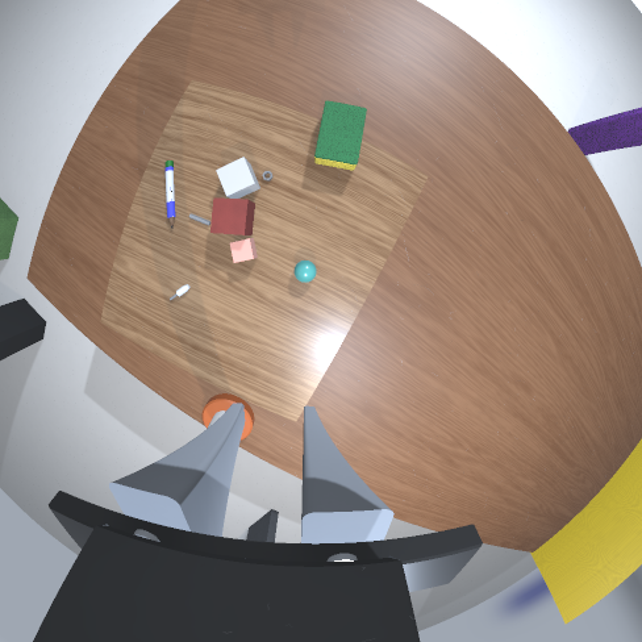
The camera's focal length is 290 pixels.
From the look of it, the ball at (305, 271) is 377 mm from the camera.
From the look of it, the block at (244, 250) is 369 mm from the camera.
From the look of it, the plug at (180, 291) is 400 mm from the camera.
From the look of it, the cube at (238, 179) is 331 mm from the camera.
From the look of it, point (146, 53) is 288 mm from the camera.
From the look of it, point (291, 263) is 403 mm from the camera.
Weighing the sponge at (340, 136) against point (287, 428) for camera distance, the nearer is the sponge at (340, 136).
In the comparison between the marker at (170, 192) and point (474, 432), the closer to the camera is the marker at (170, 192).
